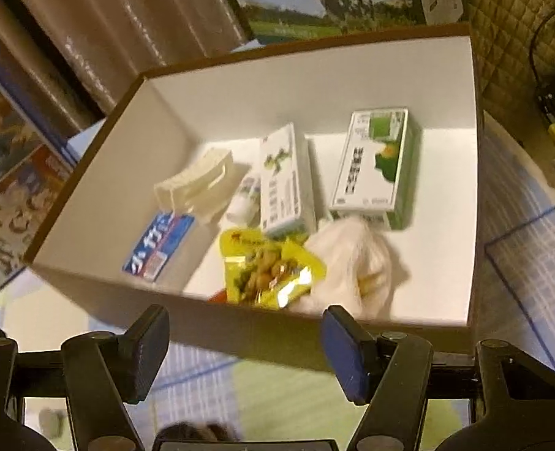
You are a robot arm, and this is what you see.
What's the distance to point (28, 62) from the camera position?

52.7 inches

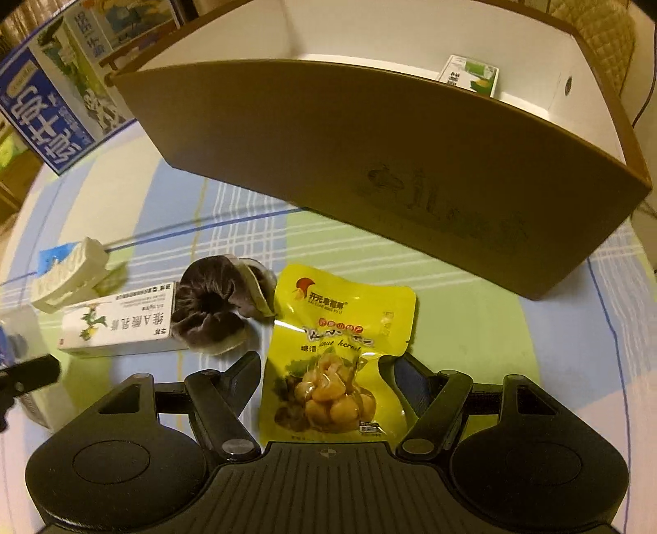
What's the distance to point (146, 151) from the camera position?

11.5 inches

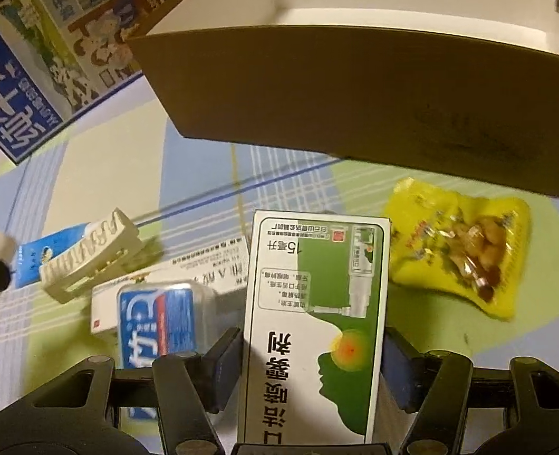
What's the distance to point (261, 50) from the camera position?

9.4 inches

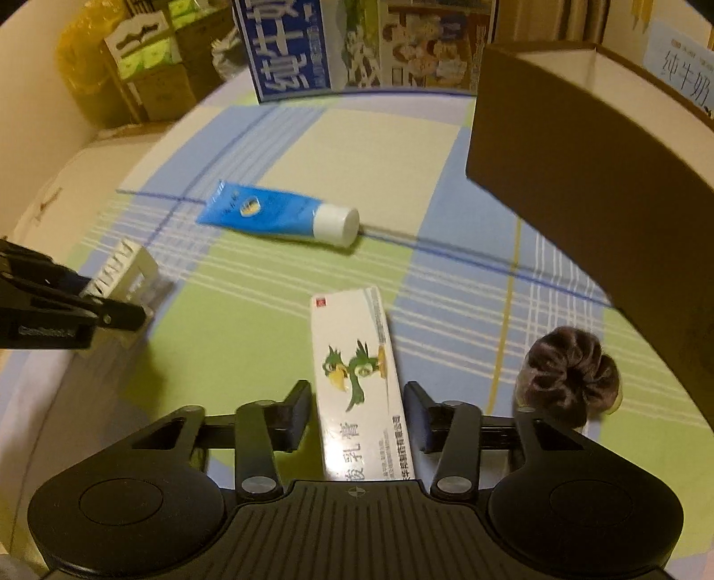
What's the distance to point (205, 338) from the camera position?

8.0 inches

